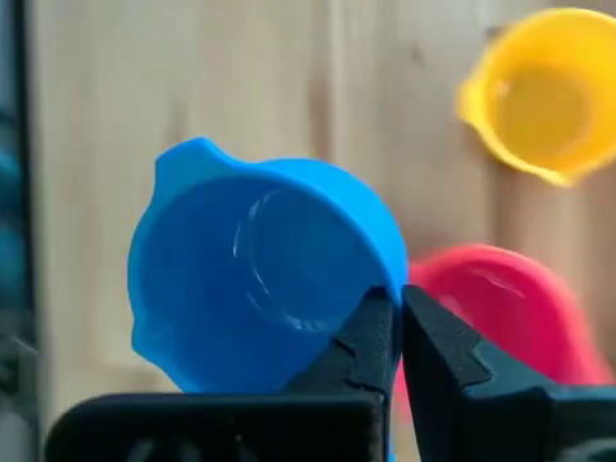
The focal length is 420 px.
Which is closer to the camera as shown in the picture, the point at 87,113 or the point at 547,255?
the point at 547,255

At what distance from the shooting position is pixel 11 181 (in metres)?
0.337

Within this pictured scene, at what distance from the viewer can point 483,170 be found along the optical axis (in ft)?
0.716

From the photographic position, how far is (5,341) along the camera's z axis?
31.9cm

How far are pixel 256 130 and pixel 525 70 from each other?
15.7 centimetres

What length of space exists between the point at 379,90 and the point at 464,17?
6.0 cm

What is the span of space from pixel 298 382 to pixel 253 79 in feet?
0.780

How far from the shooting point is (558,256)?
206mm

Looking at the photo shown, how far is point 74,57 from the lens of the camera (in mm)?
317

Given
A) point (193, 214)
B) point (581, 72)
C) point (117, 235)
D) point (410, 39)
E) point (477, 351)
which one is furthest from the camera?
point (117, 235)

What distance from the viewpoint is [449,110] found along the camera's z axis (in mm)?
224

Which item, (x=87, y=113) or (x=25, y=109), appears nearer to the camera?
(x=87, y=113)

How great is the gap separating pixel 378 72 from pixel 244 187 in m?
0.149

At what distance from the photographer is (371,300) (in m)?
0.094

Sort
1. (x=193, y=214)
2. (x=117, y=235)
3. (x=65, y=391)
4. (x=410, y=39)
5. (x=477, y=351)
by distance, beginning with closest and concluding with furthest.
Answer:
(x=477, y=351), (x=193, y=214), (x=410, y=39), (x=117, y=235), (x=65, y=391)

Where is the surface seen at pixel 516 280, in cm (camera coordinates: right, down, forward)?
(8.8, 2.1, 16.8)

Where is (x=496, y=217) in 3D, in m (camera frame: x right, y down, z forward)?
(0.102, -0.007, 0.216)

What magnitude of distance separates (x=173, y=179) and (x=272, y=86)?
174 mm

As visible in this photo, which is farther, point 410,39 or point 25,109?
point 25,109

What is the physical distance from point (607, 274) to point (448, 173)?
9.7 centimetres

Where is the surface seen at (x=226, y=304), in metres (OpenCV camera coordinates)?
(-0.025, 0.023, 0.135)

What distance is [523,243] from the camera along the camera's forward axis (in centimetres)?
21.2

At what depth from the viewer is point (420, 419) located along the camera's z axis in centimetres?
7.8
